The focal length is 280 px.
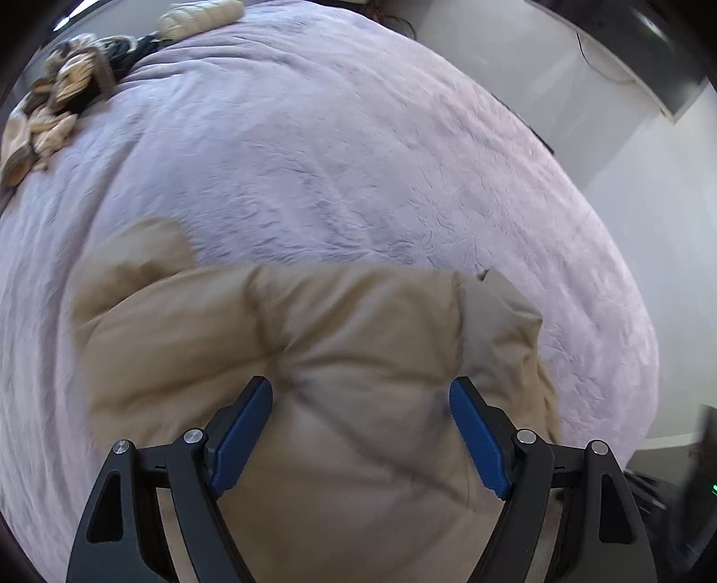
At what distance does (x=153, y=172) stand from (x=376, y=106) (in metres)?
0.310

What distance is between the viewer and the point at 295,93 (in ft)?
1.037

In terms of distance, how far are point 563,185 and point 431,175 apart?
234 millimetres

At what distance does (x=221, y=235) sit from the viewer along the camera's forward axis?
0.668 ft

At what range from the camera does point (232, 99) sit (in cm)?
29.5

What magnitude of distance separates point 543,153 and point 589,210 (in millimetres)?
120

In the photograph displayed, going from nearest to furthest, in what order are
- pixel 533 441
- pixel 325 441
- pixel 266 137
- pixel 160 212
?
pixel 533 441
pixel 325 441
pixel 160 212
pixel 266 137

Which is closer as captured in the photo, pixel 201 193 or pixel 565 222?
pixel 201 193

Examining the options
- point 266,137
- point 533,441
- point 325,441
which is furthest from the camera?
point 266,137

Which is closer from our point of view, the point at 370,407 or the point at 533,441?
the point at 533,441

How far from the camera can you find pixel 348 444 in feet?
0.370

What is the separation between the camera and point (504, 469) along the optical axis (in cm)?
6.4

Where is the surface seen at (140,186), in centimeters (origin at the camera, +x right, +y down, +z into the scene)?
(-25.5, -14.0, 22.7)

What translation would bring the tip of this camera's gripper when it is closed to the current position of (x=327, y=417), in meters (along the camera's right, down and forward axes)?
(-0.014, 0.014, -0.015)

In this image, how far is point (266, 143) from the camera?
0.852ft

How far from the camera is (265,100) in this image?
30.1 cm

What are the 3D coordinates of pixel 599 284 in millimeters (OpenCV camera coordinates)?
(321, -30, 270)

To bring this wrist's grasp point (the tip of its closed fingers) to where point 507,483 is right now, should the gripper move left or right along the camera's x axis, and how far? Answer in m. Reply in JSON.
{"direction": "right", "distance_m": 0.042}

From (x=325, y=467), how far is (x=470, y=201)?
0.274m

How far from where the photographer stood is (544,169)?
1.034ft

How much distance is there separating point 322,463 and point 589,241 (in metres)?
0.412

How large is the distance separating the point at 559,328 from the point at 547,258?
0.080 m

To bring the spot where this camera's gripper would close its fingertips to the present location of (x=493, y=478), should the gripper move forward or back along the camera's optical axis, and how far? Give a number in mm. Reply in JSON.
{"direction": "back", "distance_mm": 63}

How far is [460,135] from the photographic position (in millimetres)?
320

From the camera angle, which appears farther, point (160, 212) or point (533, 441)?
point (160, 212)

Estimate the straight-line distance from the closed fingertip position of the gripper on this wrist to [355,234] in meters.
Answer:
0.133

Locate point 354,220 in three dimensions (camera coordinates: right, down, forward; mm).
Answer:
(-5, -74, 231)
